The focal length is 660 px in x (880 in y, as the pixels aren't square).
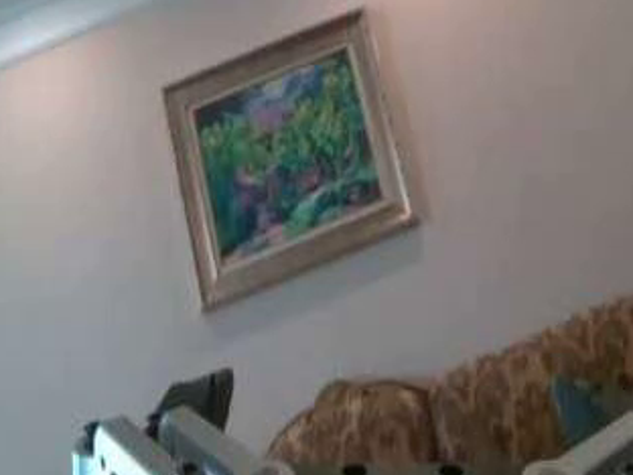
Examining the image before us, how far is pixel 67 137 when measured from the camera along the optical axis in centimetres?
247.3

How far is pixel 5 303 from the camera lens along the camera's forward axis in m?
2.396

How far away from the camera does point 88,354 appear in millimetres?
2335

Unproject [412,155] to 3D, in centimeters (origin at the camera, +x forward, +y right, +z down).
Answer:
(232.4, 34.3, -22.1)

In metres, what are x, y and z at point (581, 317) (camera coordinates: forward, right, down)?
(1.916, 0.779, 0.176)

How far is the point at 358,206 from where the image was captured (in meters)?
2.323

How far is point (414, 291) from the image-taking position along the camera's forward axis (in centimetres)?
225.5

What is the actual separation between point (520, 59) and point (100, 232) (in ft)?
5.176

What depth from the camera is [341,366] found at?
2241 millimetres

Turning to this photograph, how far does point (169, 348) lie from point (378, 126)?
3.034 ft

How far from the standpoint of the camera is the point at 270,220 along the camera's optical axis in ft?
7.686

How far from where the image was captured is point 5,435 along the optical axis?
2.318m

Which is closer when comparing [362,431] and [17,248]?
[362,431]

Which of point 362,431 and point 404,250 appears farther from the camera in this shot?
point 404,250

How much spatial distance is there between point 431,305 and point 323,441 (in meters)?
0.539

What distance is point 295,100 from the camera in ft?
7.818

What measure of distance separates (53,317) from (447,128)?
1468 mm

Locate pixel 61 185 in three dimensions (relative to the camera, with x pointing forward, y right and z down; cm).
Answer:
(244.2, -92.3, -14.5)

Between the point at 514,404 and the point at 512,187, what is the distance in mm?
652

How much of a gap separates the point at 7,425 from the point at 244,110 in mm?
1137

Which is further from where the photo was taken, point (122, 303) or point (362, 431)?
point (122, 303)
